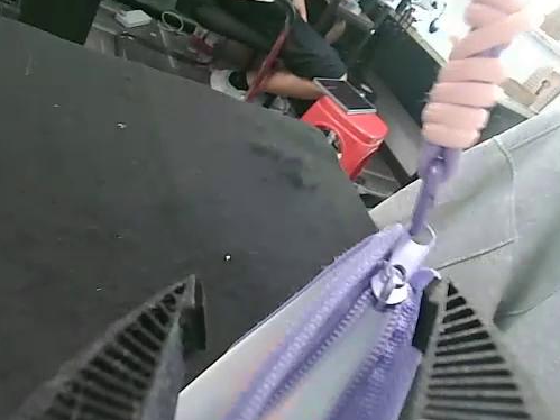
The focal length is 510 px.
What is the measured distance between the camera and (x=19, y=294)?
0.308 meters

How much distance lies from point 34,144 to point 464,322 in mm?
379

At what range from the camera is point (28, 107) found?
42.0 cm

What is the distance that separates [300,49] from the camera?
1.647 metres

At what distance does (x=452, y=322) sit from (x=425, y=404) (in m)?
0.023

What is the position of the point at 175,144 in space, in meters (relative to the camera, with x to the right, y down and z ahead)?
(-0.105, -0.066, 0.507)

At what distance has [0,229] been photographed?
12.95 inches

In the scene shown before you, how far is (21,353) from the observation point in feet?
0.940

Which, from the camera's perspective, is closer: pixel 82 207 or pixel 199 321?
pixel 199 321

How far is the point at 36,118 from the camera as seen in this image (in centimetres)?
41.6

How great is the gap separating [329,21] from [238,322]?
1523 mm

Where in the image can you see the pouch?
[318, 391]

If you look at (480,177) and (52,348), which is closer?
(52,348)

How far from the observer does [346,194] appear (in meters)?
0.642

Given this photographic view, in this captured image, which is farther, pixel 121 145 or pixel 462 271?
pixel 462 271

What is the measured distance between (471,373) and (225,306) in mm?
320

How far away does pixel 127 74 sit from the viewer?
0.538 metres

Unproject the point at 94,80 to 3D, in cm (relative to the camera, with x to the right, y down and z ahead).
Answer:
(-18.5, -13.0, 49.7)
